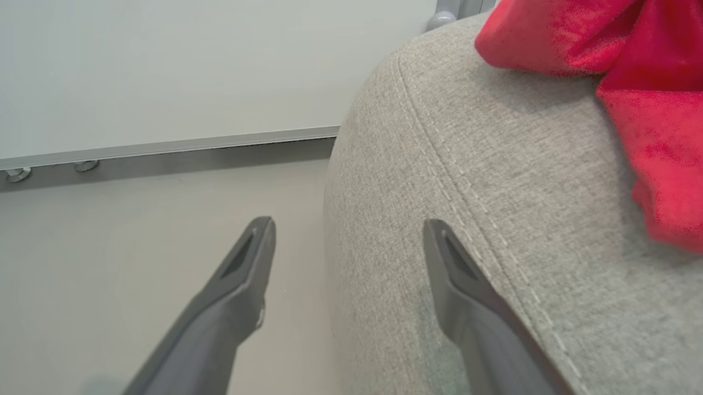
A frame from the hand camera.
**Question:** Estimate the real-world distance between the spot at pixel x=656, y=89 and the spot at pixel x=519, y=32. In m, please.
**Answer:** My estimate is 0.046 m.

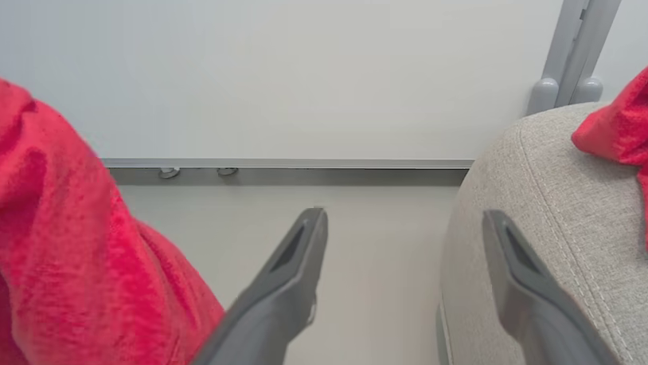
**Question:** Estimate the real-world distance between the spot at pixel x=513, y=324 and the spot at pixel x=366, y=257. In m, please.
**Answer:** My estimate is 0.555 m.

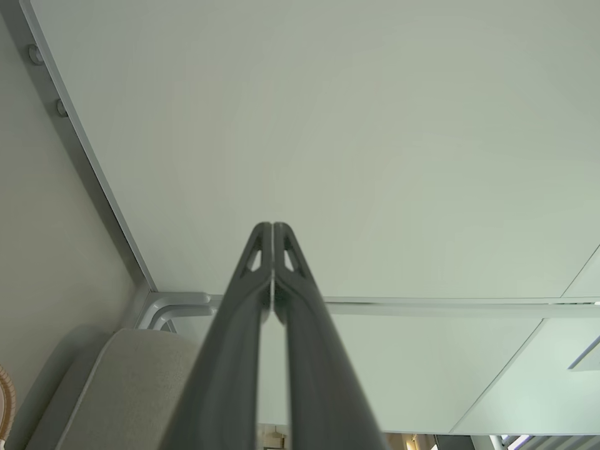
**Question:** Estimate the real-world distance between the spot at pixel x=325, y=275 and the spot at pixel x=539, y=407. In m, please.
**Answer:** My estimate is 1.114 m.

